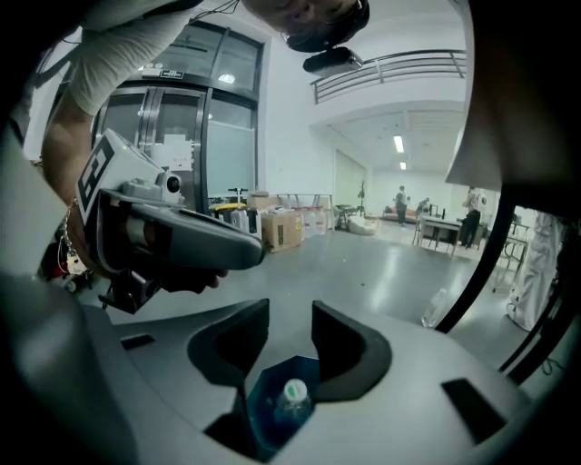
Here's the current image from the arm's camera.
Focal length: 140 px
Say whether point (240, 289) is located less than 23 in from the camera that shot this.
No
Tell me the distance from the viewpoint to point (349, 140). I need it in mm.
3772 mm
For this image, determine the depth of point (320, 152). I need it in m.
3.197 m
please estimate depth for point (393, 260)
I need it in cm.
144.4 cm
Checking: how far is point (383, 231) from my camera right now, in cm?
398.1 cm
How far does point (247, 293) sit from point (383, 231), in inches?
178.1 in
